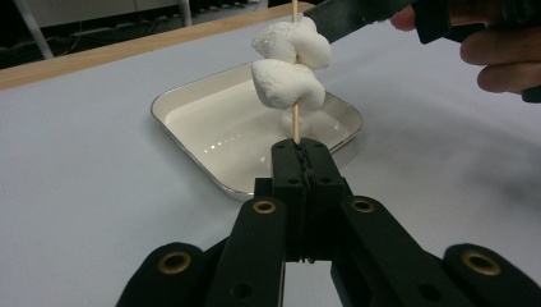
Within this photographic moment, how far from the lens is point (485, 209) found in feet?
0.683

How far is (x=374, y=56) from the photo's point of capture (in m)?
0.387

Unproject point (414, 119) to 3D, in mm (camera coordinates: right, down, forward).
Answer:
(148, -36, 286)

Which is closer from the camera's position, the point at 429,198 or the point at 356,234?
the point at 356,234

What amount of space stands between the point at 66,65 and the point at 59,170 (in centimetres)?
22.2

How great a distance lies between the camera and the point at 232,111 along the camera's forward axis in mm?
274

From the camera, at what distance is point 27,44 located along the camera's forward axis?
1535mm

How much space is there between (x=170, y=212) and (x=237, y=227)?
0.141m

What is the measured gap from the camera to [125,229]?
179mm

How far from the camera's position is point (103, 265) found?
162mm

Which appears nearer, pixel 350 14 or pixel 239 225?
pixel 239 225

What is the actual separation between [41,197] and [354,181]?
0.751 ft

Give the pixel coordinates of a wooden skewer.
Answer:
[296, 124]

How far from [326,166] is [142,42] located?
430 mm

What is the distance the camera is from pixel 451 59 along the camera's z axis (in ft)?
1.295

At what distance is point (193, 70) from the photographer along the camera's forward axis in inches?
12.95

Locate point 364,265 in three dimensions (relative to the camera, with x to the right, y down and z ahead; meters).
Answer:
(0.020, 0.024, 0.060)

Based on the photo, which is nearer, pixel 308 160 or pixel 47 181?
pixel 308 160

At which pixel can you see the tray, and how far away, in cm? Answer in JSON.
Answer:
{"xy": [193, 108], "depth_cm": 27.4}
